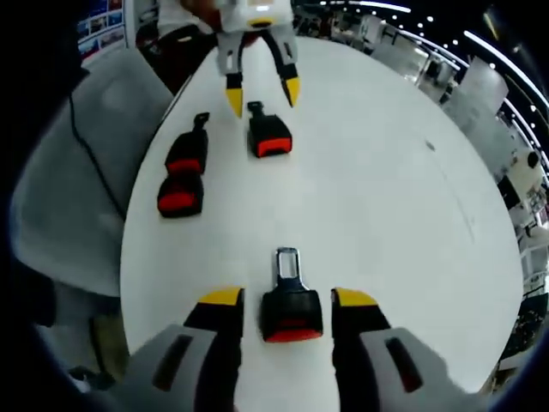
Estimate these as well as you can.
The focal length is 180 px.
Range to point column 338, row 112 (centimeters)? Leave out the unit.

31.5

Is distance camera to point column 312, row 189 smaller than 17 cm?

No

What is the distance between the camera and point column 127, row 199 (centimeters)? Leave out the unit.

20.7

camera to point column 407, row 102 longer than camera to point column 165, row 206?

Yes

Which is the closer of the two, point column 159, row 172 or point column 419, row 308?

point column 419, row 308

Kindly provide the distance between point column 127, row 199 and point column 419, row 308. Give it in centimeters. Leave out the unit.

43.4

